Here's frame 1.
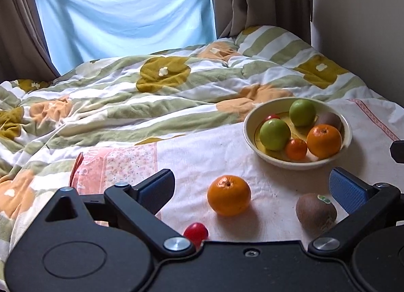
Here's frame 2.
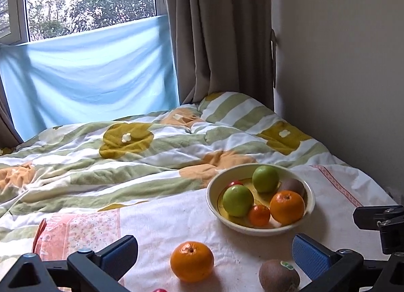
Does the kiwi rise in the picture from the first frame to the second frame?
no
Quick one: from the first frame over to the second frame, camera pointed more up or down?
up
